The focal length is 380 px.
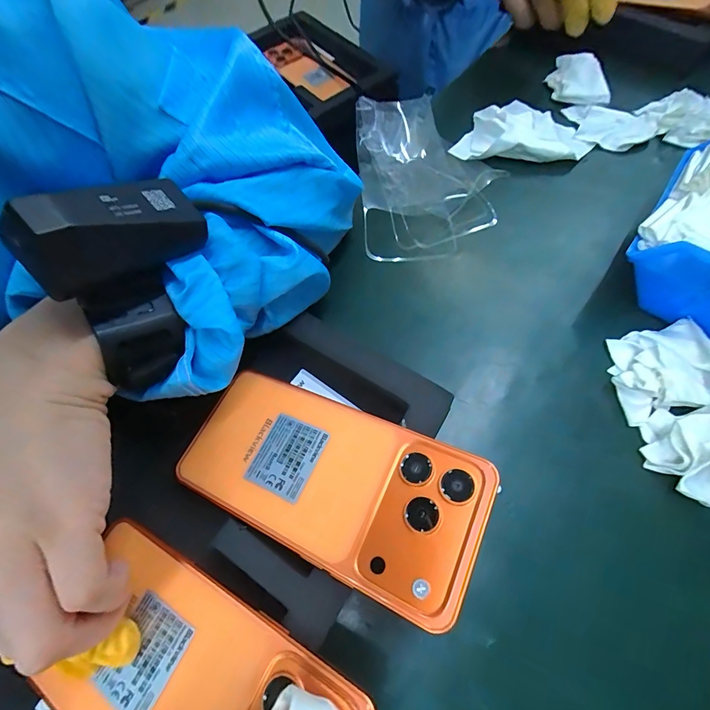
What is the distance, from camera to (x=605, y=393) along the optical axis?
25.1 cm

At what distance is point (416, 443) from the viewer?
196mm

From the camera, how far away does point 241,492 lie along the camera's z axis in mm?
205

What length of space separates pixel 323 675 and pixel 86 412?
0.147 meters

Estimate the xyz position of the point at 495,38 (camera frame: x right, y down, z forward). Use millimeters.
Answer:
(169, -382, 463)

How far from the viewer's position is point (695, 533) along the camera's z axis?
0.680 ft

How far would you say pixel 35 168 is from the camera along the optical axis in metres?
0.170

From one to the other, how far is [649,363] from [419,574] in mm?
190

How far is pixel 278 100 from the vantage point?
0.752ft

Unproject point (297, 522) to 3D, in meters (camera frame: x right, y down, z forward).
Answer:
(-0.029, 0.084, 0.191)

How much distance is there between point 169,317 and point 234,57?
0.141 meters

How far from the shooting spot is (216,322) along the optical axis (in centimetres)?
18.2

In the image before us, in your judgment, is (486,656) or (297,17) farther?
(297,17)

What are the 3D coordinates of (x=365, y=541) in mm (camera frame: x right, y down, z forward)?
(5, 87, 178)

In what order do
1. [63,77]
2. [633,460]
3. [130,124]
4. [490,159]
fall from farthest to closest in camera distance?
[490,159] → [633,460] → [130,124] → [63,77]

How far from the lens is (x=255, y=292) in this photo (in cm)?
20.7

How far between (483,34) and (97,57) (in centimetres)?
50.1

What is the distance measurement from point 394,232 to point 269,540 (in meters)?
0.236

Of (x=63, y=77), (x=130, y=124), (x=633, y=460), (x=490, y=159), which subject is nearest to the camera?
(x=63, y=77)

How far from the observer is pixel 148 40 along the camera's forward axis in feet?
0.621

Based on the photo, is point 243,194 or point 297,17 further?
point 297,17

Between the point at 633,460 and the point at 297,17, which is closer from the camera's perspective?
the point at 633,460
